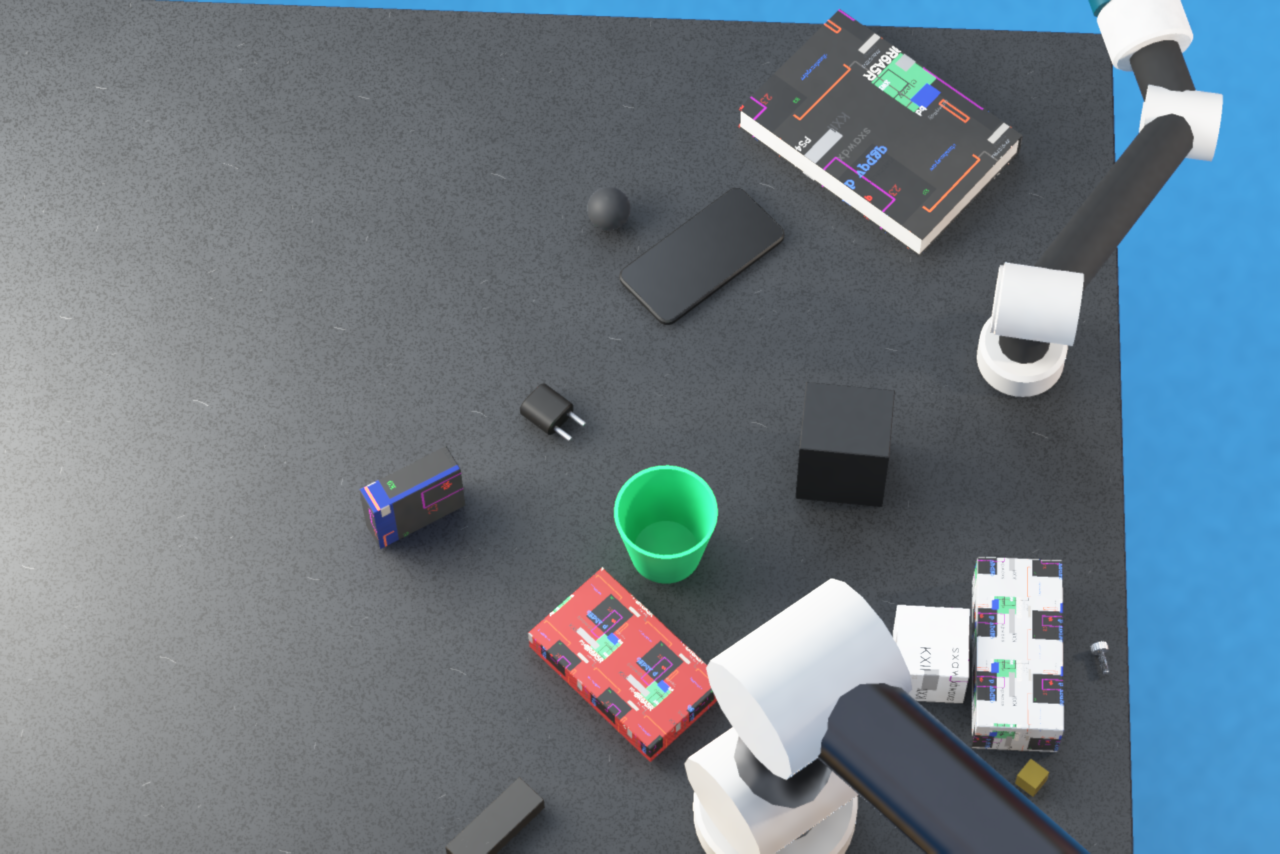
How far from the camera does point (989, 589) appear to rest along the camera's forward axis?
2.647 metres

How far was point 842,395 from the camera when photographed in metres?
2.680

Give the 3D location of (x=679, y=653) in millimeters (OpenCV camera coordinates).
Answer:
(33, 191, 2643)

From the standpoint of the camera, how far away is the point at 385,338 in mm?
2820

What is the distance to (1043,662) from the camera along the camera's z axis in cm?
261.6

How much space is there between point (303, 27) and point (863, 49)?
1.747ft

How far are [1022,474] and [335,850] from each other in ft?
2.244

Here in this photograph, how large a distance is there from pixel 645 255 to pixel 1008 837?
2.673 ft

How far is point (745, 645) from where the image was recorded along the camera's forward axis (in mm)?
2276

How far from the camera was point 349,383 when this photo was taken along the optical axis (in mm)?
2799

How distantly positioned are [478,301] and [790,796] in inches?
24.40

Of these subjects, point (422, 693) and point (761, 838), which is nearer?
point (761, 838)

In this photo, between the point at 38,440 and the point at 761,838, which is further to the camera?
the point at 38,440

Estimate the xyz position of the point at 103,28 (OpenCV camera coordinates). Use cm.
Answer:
(-51.1, -38.0, 297.9)

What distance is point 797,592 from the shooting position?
2.702 m

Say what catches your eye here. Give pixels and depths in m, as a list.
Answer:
- box (412, 497): 2.674 m
- phone (701, 256): 2.848 m

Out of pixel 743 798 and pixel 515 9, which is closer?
pixel 743 798

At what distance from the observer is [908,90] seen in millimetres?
2904
